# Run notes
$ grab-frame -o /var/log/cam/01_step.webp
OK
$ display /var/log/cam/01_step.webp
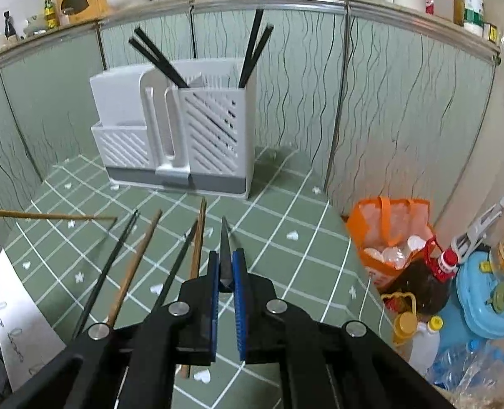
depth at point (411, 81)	507 millimeters
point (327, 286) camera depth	269 millimeters
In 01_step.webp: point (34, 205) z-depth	344 millimeters
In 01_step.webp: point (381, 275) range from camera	537 millimeters
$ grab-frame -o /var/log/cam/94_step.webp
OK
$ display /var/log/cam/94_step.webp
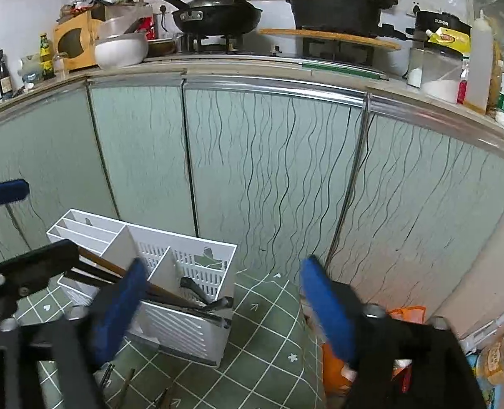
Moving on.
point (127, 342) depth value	326 millimeters
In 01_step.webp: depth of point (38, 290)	235 millimeters
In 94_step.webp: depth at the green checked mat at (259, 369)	318 millimeters
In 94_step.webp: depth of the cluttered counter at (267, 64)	509 millimeters
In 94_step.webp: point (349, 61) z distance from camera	682 millimeters
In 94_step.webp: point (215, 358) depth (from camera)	283 millimeters
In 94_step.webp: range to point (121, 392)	256 millimeters
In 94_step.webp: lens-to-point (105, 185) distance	974 millimeters
